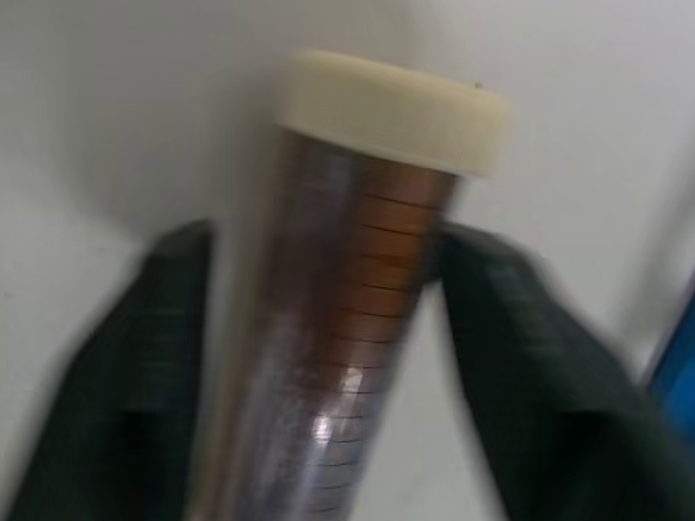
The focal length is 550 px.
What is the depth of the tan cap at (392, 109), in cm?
7.9
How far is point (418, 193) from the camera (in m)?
0.084
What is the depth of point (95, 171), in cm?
10.2
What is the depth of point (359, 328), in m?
0.090
